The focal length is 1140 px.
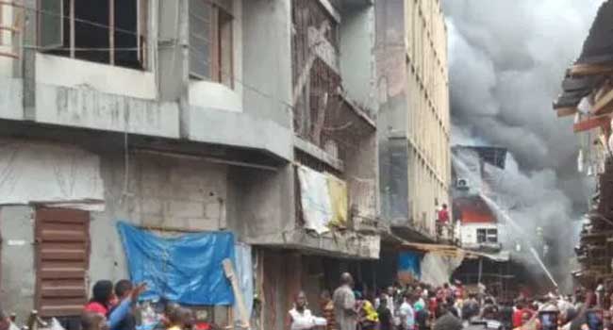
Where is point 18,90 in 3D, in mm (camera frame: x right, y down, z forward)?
(-3446, -885, 13578)

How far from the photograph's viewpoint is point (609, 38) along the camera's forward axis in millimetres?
10172

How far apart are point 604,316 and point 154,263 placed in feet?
21.0

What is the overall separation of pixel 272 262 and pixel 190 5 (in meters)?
5.32

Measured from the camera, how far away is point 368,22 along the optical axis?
29.2 m

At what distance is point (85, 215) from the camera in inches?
591

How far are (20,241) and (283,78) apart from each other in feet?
21.7

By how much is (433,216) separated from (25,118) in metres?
33.6

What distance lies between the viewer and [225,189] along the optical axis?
18.3 meters

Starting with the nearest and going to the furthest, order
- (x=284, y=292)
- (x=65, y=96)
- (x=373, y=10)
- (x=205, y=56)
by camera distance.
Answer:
(x=65, y=96), (x=205, y=56), (x=284, y=292), (x=373, y=10)

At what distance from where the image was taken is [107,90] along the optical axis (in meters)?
15.4

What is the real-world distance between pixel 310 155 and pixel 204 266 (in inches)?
230

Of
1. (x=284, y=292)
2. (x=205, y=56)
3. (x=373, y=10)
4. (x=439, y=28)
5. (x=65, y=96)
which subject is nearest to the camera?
(x=65, y=96)

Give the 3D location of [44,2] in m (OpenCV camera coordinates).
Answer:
(-3.44, -2.14, 14.94)

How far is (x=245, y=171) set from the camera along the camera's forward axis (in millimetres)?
18750

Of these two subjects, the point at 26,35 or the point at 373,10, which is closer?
the point at 26,35

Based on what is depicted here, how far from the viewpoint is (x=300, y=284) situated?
2348cm

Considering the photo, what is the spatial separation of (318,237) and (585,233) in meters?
5.12

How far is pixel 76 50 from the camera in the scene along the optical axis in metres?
15.3

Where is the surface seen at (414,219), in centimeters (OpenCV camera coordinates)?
(368, 185, 3869)

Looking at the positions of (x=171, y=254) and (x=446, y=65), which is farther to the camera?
(x=446, y=65)

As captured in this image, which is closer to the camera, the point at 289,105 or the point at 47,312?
the point at 47,312

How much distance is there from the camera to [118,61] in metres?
15.8
